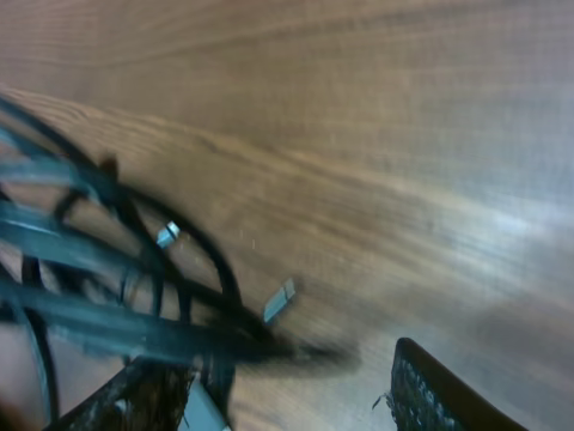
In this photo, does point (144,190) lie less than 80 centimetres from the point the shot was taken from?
Yes.
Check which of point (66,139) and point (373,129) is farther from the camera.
point (66,139)
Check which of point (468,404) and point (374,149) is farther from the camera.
point (374,149)
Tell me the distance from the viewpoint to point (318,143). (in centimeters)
24.3
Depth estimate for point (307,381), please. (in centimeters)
23.2
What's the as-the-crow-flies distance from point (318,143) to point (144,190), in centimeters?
17.5
